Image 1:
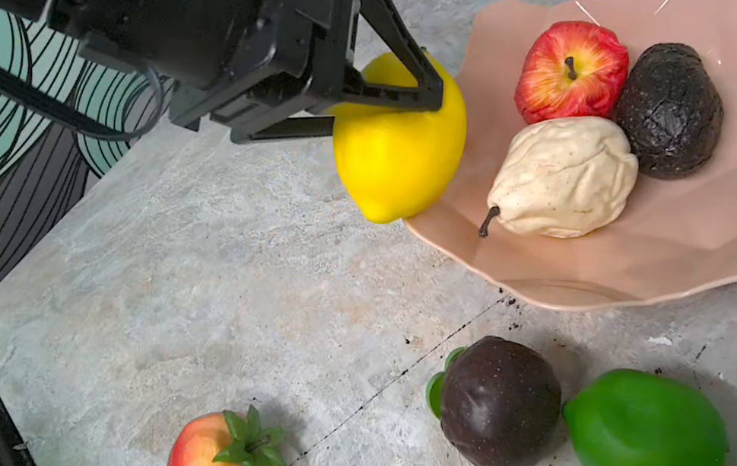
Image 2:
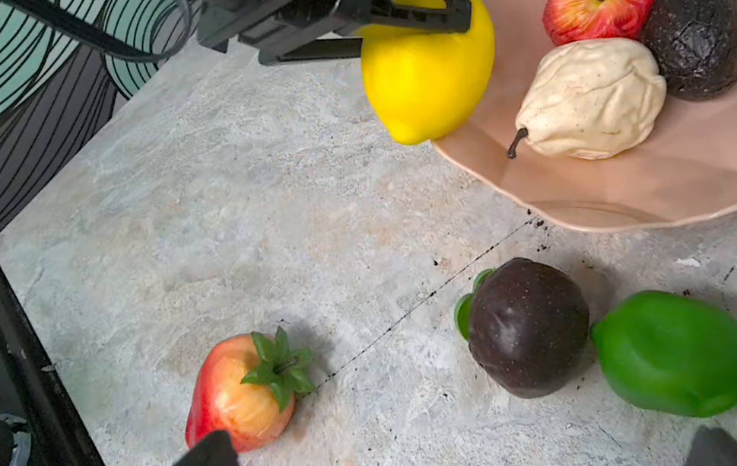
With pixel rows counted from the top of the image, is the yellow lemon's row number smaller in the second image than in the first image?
Yes
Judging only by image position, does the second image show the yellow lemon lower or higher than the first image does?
Higher
